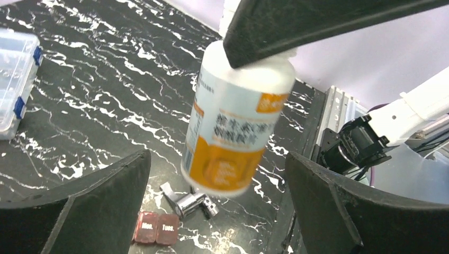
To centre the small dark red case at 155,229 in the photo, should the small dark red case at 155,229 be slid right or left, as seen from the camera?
Right
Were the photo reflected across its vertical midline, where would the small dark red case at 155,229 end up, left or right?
Right
